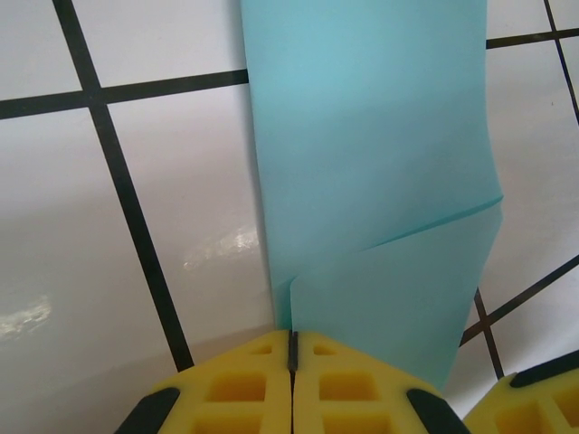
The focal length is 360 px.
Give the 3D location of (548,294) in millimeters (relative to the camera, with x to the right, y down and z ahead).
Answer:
(108, 31, 146)

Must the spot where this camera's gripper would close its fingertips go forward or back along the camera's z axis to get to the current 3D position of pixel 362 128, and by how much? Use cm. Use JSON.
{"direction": "forward", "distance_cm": 2.0}

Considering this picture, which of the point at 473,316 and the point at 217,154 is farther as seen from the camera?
the point at 473,316

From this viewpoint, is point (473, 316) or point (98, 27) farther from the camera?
point (473, 316)

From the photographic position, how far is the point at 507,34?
0.498 feet

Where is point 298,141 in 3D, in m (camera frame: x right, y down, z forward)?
(0.003, -0.022, 0.103)

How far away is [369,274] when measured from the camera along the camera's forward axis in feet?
0.356

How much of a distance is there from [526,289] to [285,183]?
110 millimetres

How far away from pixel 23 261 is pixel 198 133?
48 mm

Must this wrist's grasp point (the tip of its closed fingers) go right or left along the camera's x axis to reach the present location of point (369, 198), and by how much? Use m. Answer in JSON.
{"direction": "right", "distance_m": 0.024}

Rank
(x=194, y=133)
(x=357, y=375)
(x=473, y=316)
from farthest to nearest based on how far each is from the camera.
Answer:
(x=473, y=316)
(x=194, y=133)
(x=357, y=375)

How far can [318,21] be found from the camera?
11.1cm

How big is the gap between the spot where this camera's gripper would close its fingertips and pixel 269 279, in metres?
0.019

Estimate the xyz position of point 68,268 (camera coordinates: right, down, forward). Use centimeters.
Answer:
(-4.7, 1.1, 7.7)

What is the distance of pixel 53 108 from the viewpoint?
79 mm

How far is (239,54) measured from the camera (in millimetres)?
98

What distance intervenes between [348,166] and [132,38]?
2.65 inches

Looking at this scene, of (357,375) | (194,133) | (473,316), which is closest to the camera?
(357,375)

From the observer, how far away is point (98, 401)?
7.7 centimetres

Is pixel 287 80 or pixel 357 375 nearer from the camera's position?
pixel 357 375

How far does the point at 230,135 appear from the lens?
0.095m

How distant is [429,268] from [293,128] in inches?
2.51

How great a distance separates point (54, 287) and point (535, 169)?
0.175 meters

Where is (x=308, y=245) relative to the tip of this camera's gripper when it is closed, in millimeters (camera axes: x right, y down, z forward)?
(4, -27, 7)

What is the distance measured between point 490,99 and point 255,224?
4.45 inches

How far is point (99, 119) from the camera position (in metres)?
0.082

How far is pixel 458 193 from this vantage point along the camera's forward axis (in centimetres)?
12.8
